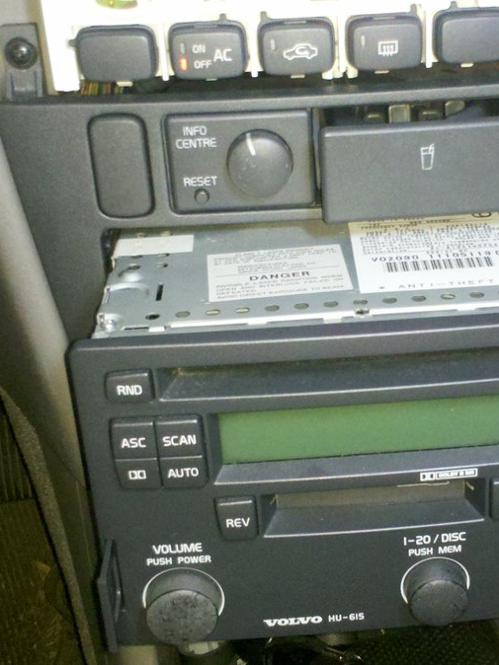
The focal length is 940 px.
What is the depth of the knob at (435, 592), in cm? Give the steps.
Opposite edges: (435, 557), (435, 626)
Actual size ≈ 2.5 cm
Apparent size = 626 − 557 = 69 px
Distance = focal length × actual size ÷ apparent size = 940 × 2.5 ÷ 69 = 34.1 cm
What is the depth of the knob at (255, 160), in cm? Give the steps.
Opposite edges: (260, 129), (260, 199)
Actual size ≈ 2.5 cm
Apparent size = 199 − 129 = 70 px
Distance = focal length × actual size ÷ apparent size = 940 × 2.5 ÷ 70 = 33.6 cm
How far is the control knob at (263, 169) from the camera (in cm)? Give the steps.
Opposite edges: (259, 130), (259, 199)
Actual size ≈ 2.5 cm
Apparent size = 199 − 130 = 69 px
Distance = focal length × actual size ÷ apparent size = 940 × 2.5 ÷ 69 = 34.1 cm
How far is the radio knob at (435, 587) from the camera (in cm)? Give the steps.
Opposite edges: (435, 557), (435, 626)
Actual size ≈ 2.5 cm
Apparent size = 626 − 557 = 69 px
Distance = focal length × actual size ÷ apparent size = 940 × 2.5 ÷ 69 = 34.1 cm
